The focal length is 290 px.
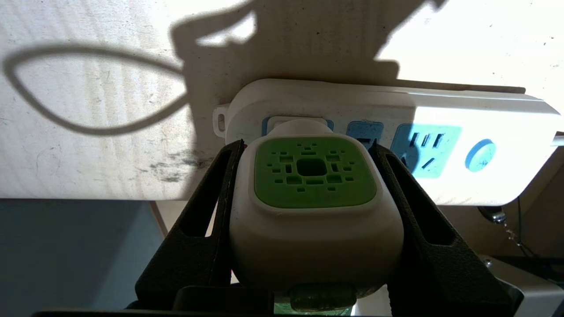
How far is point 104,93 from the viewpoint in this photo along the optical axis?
0.158 meters

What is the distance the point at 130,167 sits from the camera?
0.191 meters

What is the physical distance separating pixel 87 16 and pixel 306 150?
0.409 feet

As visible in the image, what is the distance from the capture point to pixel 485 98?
0.153 meters

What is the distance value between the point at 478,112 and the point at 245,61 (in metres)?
0.122

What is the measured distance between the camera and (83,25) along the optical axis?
136 millimetres

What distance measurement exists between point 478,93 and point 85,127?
0.753 ft

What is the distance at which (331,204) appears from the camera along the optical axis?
0.079 meters

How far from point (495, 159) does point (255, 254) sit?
0.502ft

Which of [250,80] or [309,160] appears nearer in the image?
[309,160]

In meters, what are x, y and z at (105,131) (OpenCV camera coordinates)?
(-0.107, -0.018, 0.173)

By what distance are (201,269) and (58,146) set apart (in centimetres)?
16.3

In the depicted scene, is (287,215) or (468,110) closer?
(287,215)

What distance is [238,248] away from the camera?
0.258ft

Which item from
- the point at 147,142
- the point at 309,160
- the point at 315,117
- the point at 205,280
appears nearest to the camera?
the point at 205,280

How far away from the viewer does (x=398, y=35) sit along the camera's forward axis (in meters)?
0.145

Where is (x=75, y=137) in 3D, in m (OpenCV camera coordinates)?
(-0.127, -0.015, 0.174)

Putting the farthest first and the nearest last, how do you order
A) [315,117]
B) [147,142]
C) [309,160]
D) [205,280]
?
1. [147,142]
2. [315,117]
3. [309,160]
4. [205,280]

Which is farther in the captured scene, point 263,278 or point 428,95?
point 428,95

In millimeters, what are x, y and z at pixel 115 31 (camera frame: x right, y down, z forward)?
(-81, -64, 138)

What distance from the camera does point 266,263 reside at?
0.075 metres

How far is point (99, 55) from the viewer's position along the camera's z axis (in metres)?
0.144

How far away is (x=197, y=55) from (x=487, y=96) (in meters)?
0.158
